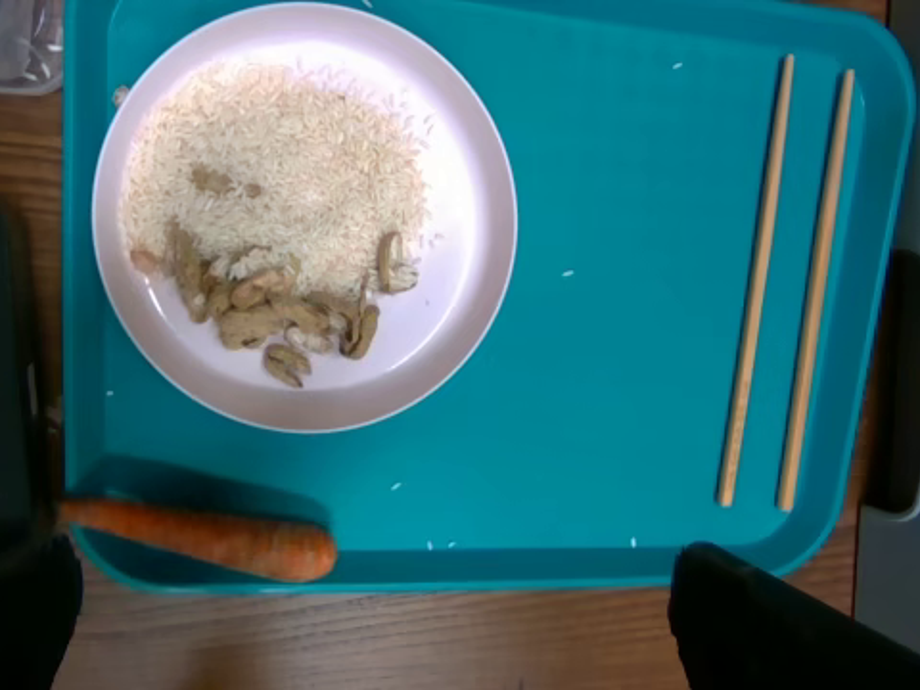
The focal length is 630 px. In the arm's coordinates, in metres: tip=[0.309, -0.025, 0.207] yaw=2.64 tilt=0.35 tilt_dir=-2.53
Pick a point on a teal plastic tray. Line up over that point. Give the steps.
Teal plastic tray: at (535, 482)
Where the gripper would land: (308, 360)
Gap right in the image: about 0.119 m
Gap up in the image: about -0.070 m
Image right, in the arm's axes = (cos(yaw), sin(yaw)) = (cos(2.64), sin(2.64)) = (-0.877, 0.481)
Image up, in the arm's axes = (-sin(yaw), cos(yaw)) = (-0.481, -0.877)
Move = gap right * image right + gap up * image up = 0.119 * (-0.877, 0.481) + (-0.070) * (-0.481, -0.877) = (-0.071, 0.119) m
Target = tip + move = (0.309, -0.025) + (-0.071, 0.119) = (0.238, 0.094) m
Distance to move = sqrt((-0.071)^2 + 0.119^2) = 0.139 m
Lined up before the move (within 0.02 m)? 0.139 >= 0.02, so no
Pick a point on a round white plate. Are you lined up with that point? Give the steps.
Round white plate: at (326, 39)
Where the gripper would land: (308, 360)
Gap right in the image: about 0.009 m
Gap up in the image: about 0.140 m
Image right, in the arm's axes = (cos(yaw), sin(yaw)) = (cos(2.64), sin(2.64)) = (-0.877, 0.481)
Image up, in the arm's axes = (-sin(yaw), cos(yaw)) = (-0.481, -0.877)
Move = gap right * image right + gap up * image up = 0.009 * (-0.877, 0.481) + 0.140 * (-0.481, -0.877) = (-0.075, -0.118) m
Target = tip + move = (0.309, -0.025) + (-0.075, -0.118) = (0.234, -0.143) m
Distance to move = sqrt((-0.075)^2 + (-0.118)^2) = 0.140 m
Lined up (within 0.02 m)? 0.140 >= 0.02, so no
